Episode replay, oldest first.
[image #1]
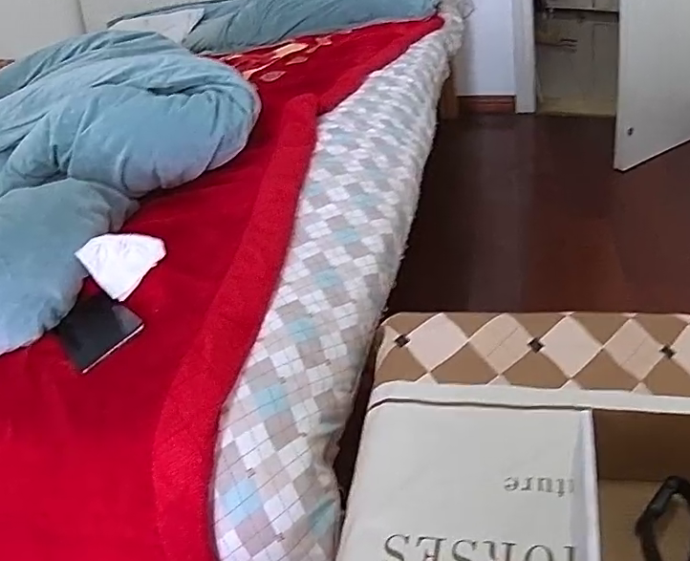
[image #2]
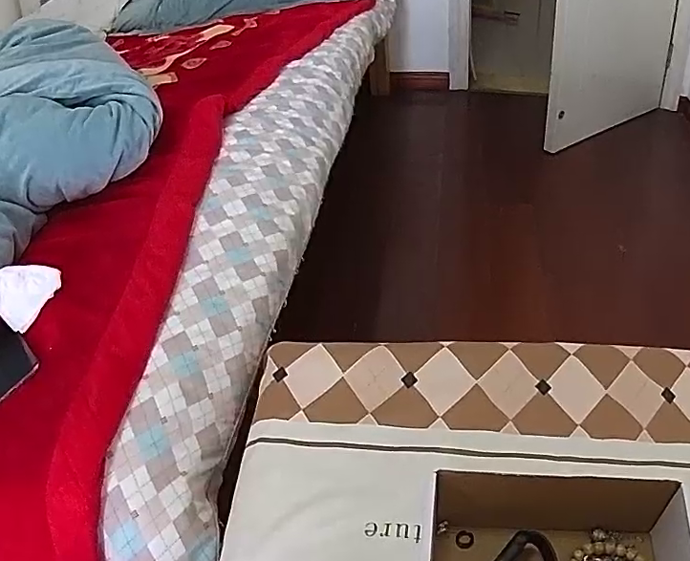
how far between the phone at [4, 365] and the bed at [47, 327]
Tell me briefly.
My estimate is 6.1 centimeters.
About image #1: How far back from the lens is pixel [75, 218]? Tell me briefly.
About 64.2 centimeters from the camera.
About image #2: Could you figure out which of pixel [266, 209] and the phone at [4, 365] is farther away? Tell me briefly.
Pixel [266, 209] is farther.
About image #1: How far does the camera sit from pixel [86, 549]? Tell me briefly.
Depth: 46.4 centimeters.
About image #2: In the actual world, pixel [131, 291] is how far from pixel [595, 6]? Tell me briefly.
About 164.3 centimeters, straight-line.
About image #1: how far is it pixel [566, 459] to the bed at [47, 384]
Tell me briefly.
Best guess: 45.4 centimeters.
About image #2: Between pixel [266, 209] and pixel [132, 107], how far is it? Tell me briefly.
They're about 24.9 centimeters apart.
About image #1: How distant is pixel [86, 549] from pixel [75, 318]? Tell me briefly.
About 25.1 centimeters, straight-line.
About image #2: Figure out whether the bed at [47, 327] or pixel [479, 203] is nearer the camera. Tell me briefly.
The bed at [47, 327] is closer to the camera.
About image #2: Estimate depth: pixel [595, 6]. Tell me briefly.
Around 158.1 centimeters.
